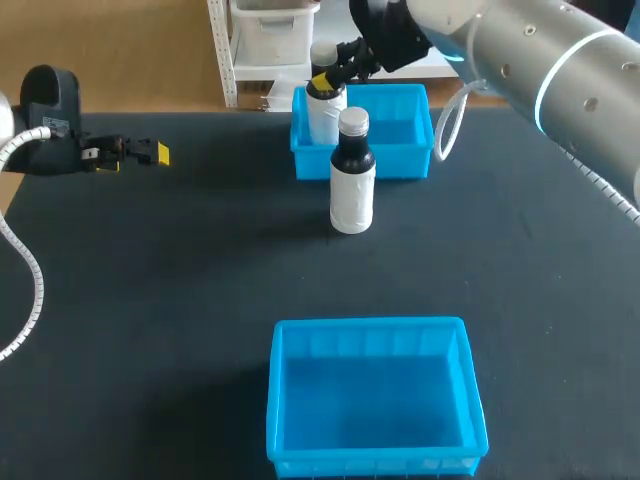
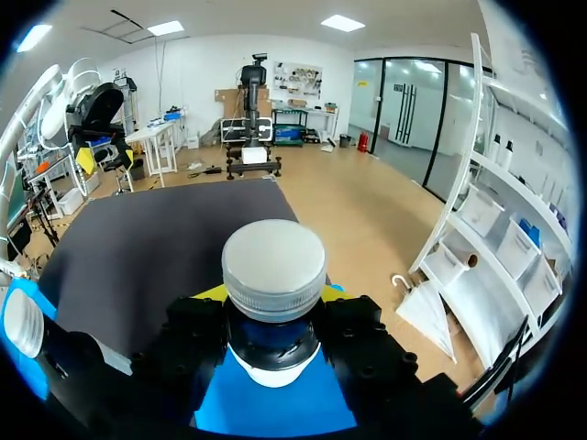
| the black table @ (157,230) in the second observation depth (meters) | 0.36 |
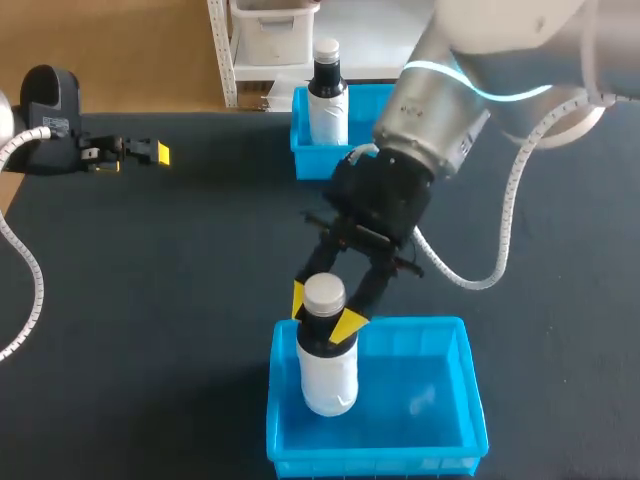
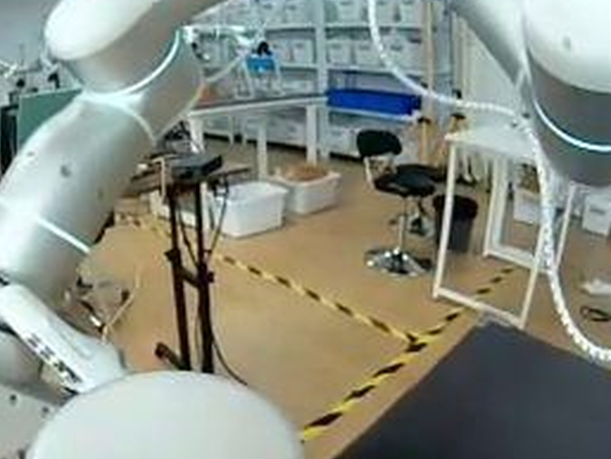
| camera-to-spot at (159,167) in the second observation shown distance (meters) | 1.76 |
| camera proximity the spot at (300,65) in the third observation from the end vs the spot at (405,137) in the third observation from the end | spot at (405,137) in the third observation from the end |
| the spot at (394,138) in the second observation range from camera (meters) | 3.11 |
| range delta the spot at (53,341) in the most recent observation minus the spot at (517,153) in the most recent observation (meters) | -1.47 |
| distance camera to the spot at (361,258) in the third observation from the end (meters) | 1.41 |
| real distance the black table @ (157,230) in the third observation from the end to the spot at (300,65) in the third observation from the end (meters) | 4.46 |
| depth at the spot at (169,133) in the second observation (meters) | 2.17 |
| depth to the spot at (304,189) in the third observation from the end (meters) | 2.27 |
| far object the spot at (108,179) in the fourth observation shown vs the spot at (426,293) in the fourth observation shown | spot at (426,293) in the fourth observation shown |
